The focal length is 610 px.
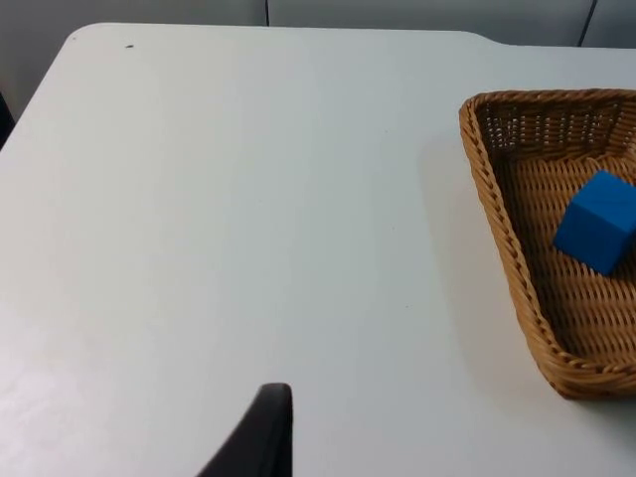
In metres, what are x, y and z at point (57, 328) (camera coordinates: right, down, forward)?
(-0.200, 0.060, 0.466)

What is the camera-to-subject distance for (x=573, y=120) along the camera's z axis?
0.57m

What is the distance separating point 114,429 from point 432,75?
0.50 m

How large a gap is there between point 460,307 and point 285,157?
23.2cm

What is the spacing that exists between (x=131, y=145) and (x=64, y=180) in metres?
0.07

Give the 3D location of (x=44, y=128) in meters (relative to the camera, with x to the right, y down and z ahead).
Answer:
(-0.283, -0.123, 0.627)

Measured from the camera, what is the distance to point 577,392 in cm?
41.4

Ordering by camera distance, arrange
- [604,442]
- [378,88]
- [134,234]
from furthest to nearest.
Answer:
1. [378,88]
2. [134,234]
3. [604,442]

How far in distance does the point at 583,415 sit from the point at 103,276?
0.38 m

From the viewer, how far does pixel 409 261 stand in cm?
51.1

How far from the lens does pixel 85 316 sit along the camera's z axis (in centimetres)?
47.3

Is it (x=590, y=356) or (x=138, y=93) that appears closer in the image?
(x=590, y=356)

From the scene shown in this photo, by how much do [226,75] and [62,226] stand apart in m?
0.27

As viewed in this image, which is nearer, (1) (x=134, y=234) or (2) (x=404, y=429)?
(2) (x=404, y=429)

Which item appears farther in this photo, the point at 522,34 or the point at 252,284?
the point at 522,34

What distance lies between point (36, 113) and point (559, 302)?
1.784ft

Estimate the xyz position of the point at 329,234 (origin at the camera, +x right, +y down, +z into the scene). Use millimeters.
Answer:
(7, -14, 531)

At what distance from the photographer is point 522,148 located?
582 millimetres

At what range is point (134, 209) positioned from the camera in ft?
1.80

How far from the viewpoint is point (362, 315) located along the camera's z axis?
1.555 ft

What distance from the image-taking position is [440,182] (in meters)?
0.58

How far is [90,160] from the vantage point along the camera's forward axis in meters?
0.59

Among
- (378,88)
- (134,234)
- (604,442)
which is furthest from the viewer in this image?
(378,88)
